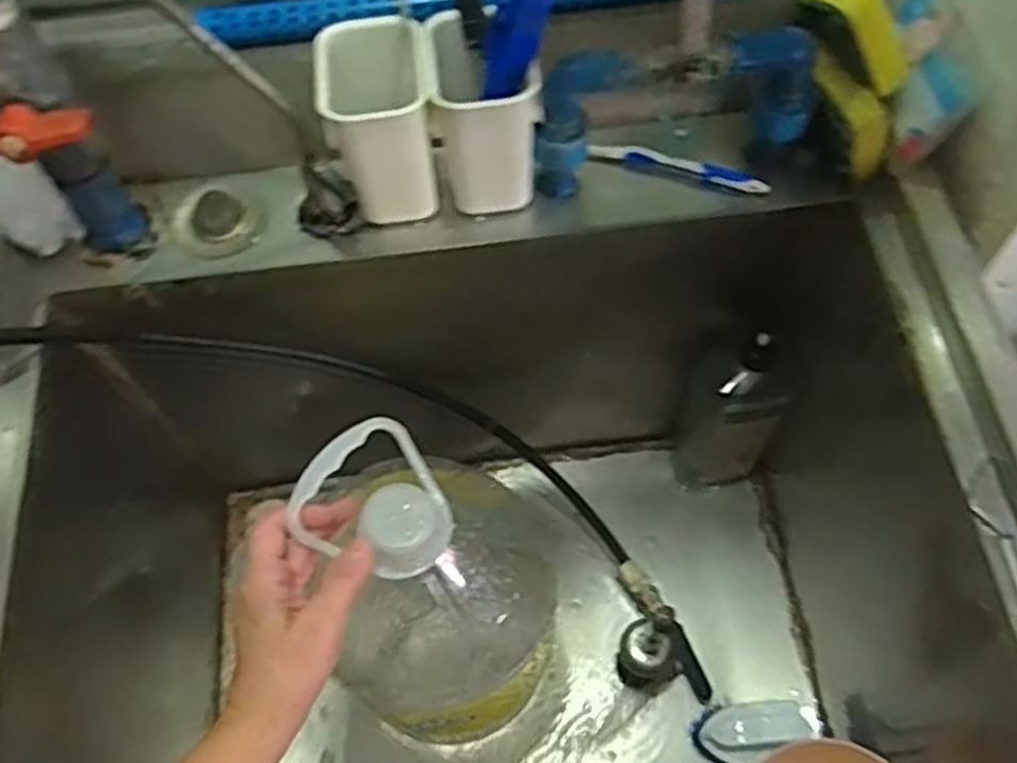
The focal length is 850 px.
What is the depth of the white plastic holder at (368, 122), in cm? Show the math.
Opposite edges: (364, 19), (387, 228)
Physical span ≈ 15.0 cm
Apparent span = √((387 − 364)² + (228 − 19)²) = 210 px
Distance = focal length × physical span ÷ apparent span = 850 × 15.0 ÷ 210 = 60.7 cm
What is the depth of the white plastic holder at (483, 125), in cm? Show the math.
Opposite edges: (453, 11), (473, 218)
Physical span ≈ 14.8 cm
Apparent span = √((473 − 453)² + (218 − 11)²) = 208 px
Distance = focal length × physical span ÷ apparent span = 850 × 14.8 ÷ 208 = 60.5 cm
